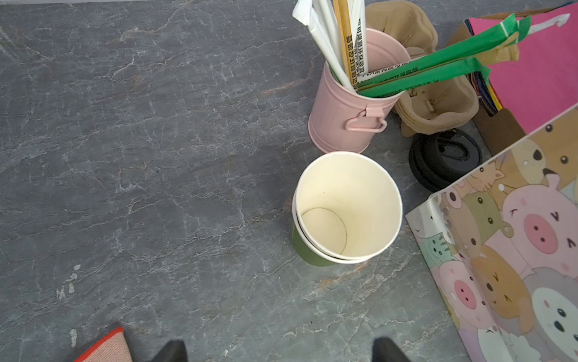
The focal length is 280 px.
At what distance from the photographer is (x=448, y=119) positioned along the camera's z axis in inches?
14.68

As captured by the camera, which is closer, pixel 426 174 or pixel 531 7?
pixel 426 174

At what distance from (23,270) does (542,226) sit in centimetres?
48.7

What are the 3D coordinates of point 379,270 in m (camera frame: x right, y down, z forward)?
(0.109, 0.103, 0.341)

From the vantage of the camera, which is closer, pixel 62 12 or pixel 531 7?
pixel 62 12

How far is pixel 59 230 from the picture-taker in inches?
12.25

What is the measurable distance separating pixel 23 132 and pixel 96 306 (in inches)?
9.67

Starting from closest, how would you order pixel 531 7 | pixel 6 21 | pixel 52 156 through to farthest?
pixel 52 156, pixel 6 21, pixel 531 7

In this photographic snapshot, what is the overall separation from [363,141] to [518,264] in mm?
193

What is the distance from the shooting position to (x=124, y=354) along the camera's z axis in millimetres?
256

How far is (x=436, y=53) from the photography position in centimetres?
26.3

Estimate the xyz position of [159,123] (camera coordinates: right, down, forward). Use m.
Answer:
(-0.181, -0.074, 0.382)

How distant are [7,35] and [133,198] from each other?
334mm

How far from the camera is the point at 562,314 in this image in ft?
0.673

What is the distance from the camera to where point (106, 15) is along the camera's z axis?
44.8 centimetres

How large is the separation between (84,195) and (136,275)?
120 millimetres

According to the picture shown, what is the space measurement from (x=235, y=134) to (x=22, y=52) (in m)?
0.344

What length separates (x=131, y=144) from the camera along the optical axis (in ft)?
1.197

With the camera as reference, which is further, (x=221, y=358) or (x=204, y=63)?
(x=204, y=63)

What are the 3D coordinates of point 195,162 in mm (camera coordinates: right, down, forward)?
(-125, -23, 366)

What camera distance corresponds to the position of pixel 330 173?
26.8 cm

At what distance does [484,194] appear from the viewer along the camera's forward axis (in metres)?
0.249

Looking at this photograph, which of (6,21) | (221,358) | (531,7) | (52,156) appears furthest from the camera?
(531,7)
